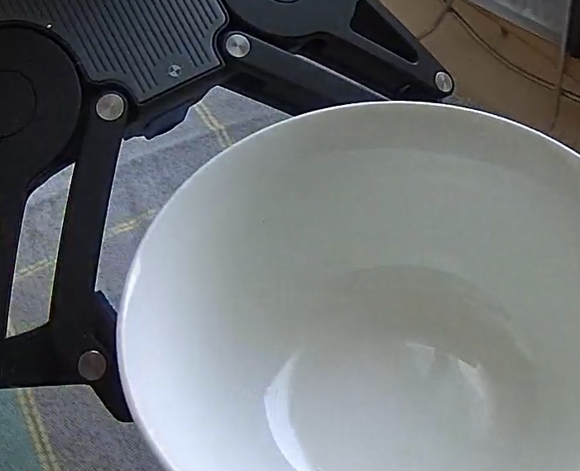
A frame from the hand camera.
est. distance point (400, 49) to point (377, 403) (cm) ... 11.1
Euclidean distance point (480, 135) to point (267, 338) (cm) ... 6.6
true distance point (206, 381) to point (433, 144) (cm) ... 7.2
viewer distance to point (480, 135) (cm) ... 13.4
